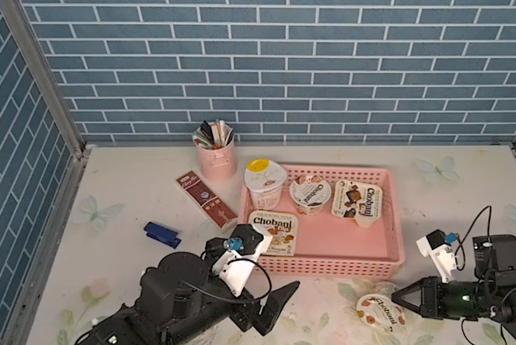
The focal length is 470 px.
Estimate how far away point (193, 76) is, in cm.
110.8
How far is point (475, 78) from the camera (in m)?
1.112
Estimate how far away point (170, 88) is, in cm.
113.2
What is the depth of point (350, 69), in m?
1.092
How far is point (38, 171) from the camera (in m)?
1.093
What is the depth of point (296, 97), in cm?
115.9
